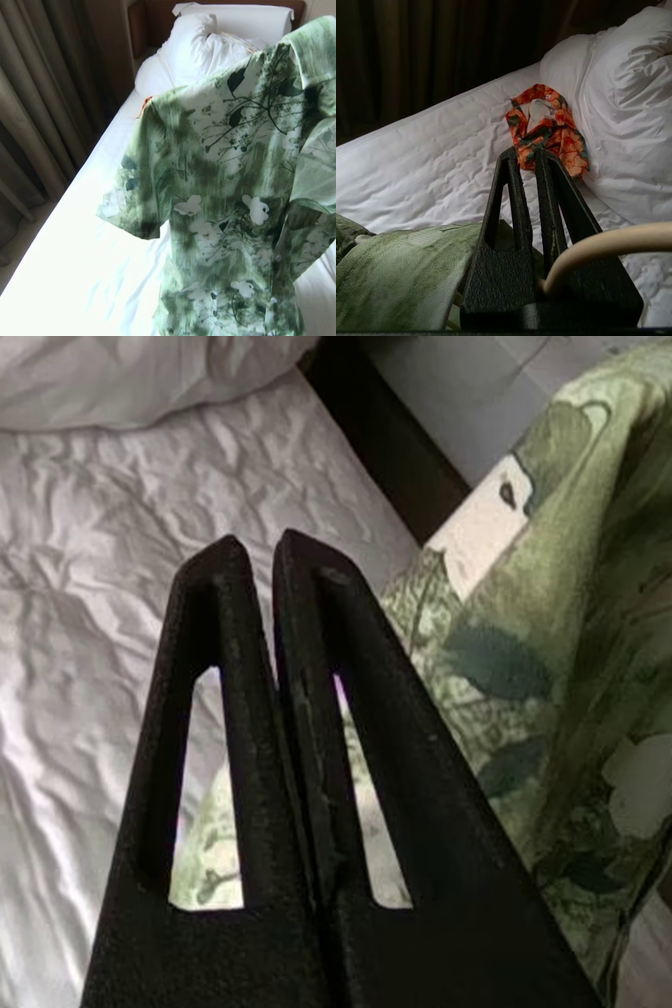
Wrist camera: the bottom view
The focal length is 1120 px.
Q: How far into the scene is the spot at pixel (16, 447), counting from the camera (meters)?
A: 1.098 meters
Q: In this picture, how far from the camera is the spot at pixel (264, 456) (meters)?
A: 1.280 meters
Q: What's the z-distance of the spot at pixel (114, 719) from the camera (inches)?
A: 35.2 inches
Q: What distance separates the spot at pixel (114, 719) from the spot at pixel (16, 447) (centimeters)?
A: 36.9 centimeters
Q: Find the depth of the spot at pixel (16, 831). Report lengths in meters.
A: 0.786 meters
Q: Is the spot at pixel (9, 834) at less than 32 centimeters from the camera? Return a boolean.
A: false
